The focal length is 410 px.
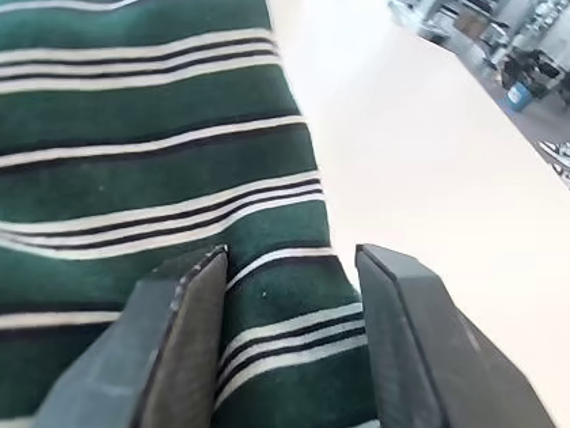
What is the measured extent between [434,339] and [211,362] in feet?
0.14

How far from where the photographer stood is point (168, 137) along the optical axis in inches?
4.72

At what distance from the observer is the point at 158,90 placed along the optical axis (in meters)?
0.12

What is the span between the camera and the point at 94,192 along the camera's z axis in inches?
3.89

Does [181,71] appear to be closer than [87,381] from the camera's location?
No

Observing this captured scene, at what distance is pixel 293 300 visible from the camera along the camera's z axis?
0.295 feet

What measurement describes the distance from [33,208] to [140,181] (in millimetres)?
27

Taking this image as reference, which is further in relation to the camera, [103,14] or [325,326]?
[103,14]

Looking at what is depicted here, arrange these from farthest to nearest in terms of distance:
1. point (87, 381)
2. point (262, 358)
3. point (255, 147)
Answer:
point (255, 147)
point (262, 358)
point (87, 381)

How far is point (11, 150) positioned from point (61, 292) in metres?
0.04

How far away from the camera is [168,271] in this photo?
0.238 ft

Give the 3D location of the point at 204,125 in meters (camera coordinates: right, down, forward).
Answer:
(-0.024, -0.026, 0.123)

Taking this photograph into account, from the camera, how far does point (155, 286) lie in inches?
2.67

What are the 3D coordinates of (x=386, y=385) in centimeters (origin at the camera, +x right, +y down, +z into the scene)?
(1.7, 2.8, 6.5)

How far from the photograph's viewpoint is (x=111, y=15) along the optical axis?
127mm

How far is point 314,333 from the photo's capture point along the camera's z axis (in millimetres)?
87

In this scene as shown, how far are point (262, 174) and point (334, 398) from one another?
61mm

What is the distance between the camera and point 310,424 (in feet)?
0.25

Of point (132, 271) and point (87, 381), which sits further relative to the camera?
point (132, 271)

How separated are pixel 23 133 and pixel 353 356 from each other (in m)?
0.10

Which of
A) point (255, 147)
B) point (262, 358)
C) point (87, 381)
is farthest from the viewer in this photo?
point (255, 147)

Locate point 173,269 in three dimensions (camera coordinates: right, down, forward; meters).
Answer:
(-0.020, 0.010, 0.073)

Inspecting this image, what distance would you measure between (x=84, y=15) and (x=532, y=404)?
142 millimetres
